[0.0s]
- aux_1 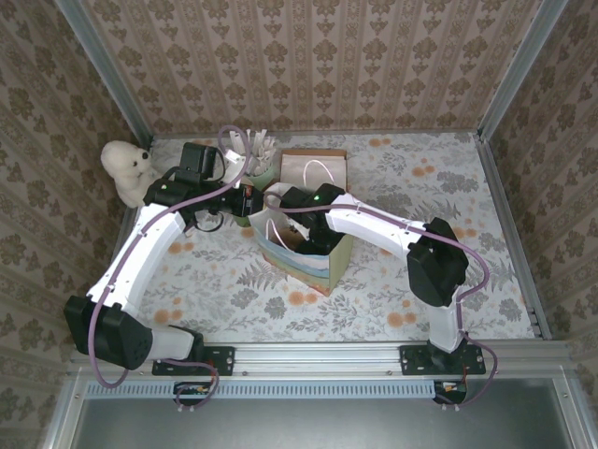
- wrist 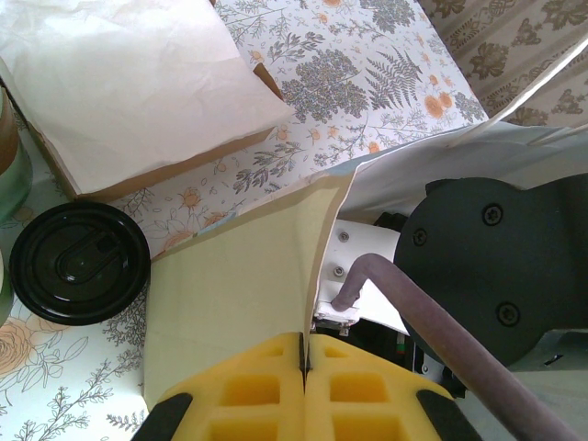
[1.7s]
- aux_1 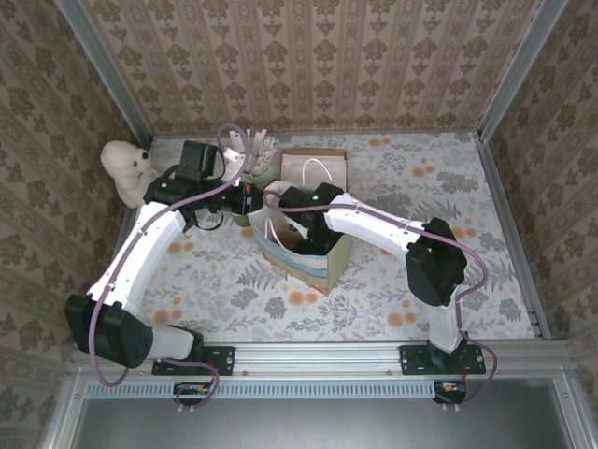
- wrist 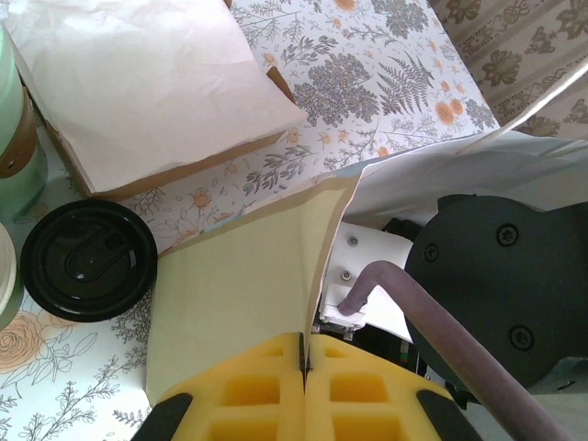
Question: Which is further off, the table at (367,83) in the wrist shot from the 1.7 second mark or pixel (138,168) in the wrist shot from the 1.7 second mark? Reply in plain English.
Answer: Of the table at (367,83) in the wrist shot from the 1.7 second mark and pixel (138,168) in the wrist shot from the 1.7 second mark, the one sitting further away is the table at (367,83) in the wrist shot from the 1.7 second mark.

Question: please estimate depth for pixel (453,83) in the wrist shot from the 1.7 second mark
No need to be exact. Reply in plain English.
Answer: Pixel (453,83) in the wrist shot from the 1.7 second mark lies at roughly 62 centimeters from the camera.

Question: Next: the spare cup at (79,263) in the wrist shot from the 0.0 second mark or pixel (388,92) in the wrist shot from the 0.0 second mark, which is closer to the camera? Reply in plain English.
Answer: Of the spare cup at (79,263) in the wrist shot from the 0.0 second mark and pixel (388,92) in the wrist shot from the 0.0 second mark, the lower depth value goes to the spare cup at (79,263) in the wrist shot from the 0.0 second mark.

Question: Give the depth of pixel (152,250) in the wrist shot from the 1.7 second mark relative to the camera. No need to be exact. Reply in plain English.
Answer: Looking through the camera, pixel (152,250) in the wrist shot from the 1.7 second mark is about 29 centimeters away.

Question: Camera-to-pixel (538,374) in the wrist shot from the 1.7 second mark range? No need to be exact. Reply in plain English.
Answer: The image puts pixel (538,374) in the wrist shot from the 1.7 second mark at a depth of 9 centimeters.

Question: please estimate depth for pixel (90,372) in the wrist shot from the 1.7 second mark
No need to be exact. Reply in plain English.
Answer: Relative to the camera, pixel (90,372) in the wrist shot from the 1.7 second mark sits at a depth of 27 centimeters.

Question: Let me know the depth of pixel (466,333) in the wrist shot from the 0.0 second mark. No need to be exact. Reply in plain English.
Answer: In camera coordinates, pixel (466,333) in the wrist shot from the 0.0 second mark has a depth of 8 centimeters.

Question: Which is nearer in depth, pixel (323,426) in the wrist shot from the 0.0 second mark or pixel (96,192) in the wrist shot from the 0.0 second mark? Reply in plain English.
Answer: Pixel (323,426) in the wrist shot from the 0.0 second mark and pixel (96,192) in the wrist shot from the 0.0 second mark differ in depth, and the closer of them is pixel (323,426) in the wrist shot from the 0.0 second mark.

